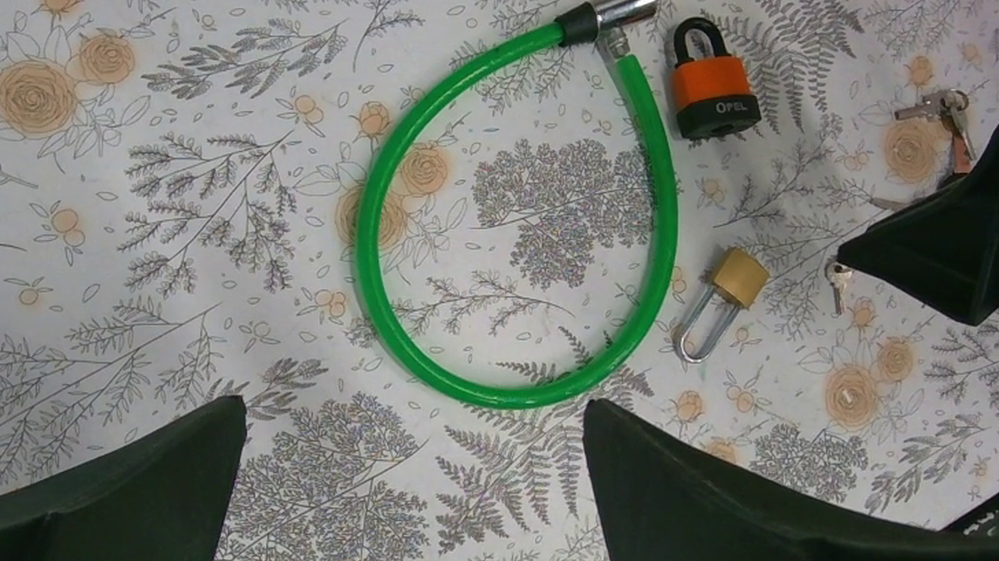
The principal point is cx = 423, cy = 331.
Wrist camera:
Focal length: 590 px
Suppose the fingertips of the gripper sit at the origin. Along the camera axes, x right, y down, z forward, where is the brass padlock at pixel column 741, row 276, in centimetres? 19.3, -5.2, 20.2
Locate the key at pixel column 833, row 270 relative to the gripper fingertips. Express the answer as x, y, z in centimetres on the camera axes x right, y down, z forward. 26.7, -5.8, 22.8
